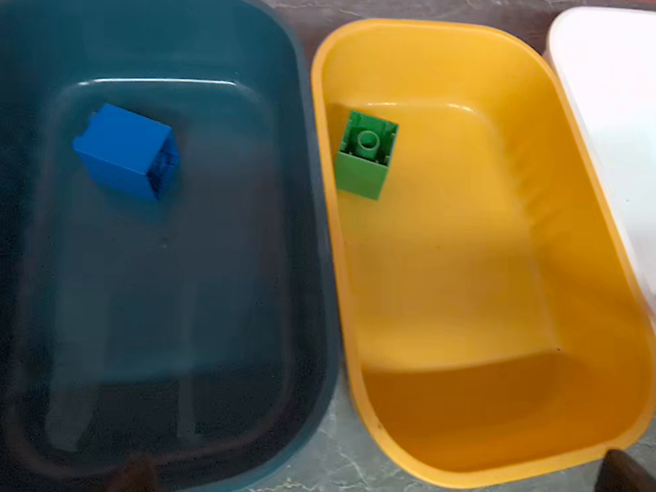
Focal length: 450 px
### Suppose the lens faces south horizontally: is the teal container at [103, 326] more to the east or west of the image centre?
east

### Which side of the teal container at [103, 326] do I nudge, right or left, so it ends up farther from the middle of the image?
right

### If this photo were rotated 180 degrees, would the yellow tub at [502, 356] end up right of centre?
no

